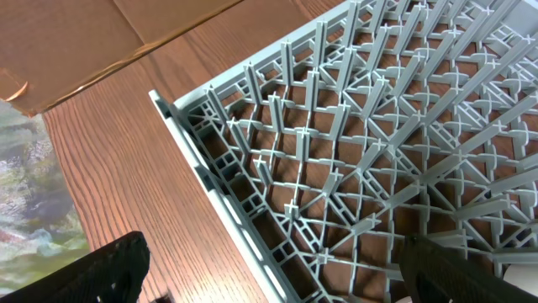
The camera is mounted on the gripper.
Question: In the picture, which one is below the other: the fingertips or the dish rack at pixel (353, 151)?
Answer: the fingertips

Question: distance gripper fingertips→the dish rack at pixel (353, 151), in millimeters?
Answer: 286 millimeters

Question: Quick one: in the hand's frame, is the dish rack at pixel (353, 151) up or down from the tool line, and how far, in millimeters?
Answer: down 85 millimeters

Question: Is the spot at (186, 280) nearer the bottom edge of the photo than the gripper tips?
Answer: yes

